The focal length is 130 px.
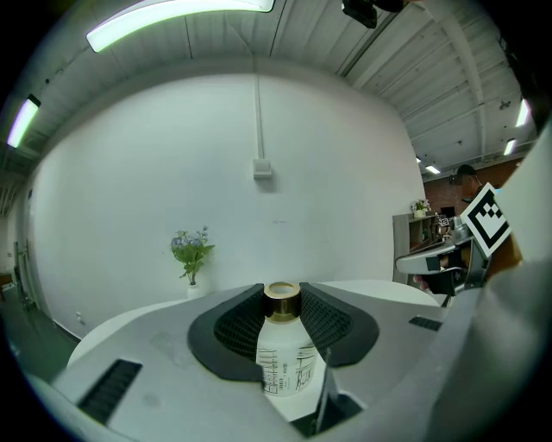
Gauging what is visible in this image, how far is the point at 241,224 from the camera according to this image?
581mm

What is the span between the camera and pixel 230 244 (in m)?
0.563

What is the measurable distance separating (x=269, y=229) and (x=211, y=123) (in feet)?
2.164

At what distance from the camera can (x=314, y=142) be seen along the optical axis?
2.299 feet

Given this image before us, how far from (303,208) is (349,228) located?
12.73 inches

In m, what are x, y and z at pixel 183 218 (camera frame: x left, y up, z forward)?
(0.434, 0.010, 0.517)

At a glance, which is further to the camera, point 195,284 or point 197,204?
point 197,204

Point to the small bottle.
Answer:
[285, 362]

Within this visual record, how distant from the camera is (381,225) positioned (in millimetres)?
796

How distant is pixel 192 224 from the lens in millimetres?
527

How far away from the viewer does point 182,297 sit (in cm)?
48.3

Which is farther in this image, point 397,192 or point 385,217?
point 397,192

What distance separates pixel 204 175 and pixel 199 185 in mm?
52

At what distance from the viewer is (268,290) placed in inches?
4.11

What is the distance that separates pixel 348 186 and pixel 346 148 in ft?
0.929

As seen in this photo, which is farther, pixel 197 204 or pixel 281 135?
pixel 281 135

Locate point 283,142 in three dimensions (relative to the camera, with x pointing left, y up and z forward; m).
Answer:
(-0.026, 0.435, 0.653)

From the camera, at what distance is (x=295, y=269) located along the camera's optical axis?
0.625 metres
